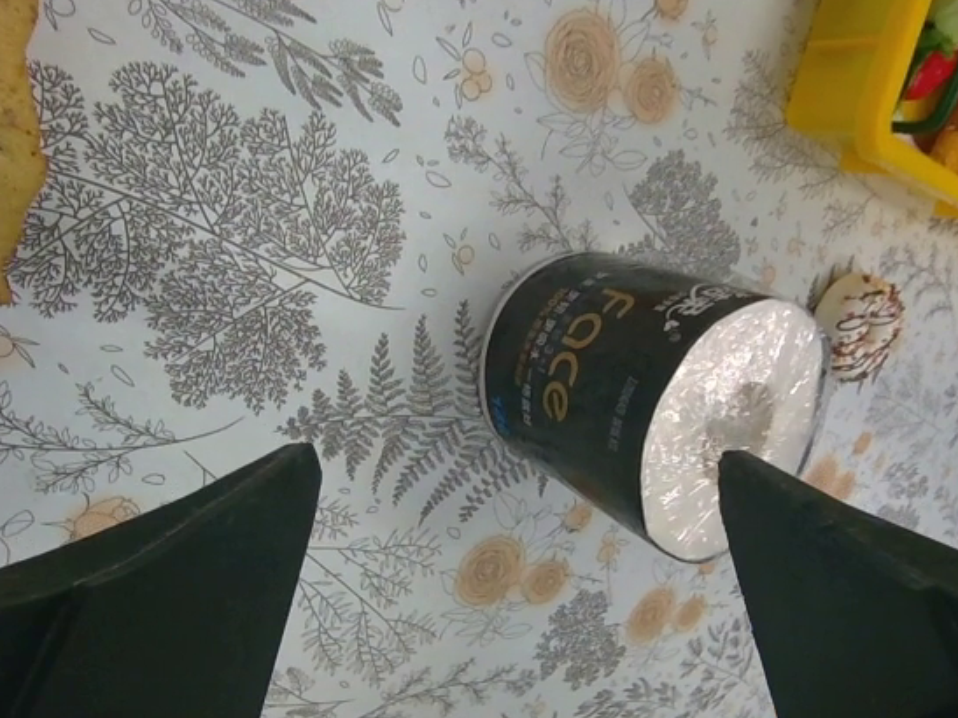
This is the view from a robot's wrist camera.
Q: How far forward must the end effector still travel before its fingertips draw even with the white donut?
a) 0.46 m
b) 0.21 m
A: b) 0.21 m
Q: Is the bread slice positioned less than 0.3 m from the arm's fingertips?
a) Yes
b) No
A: a) Yes
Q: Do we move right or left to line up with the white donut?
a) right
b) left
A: a) right
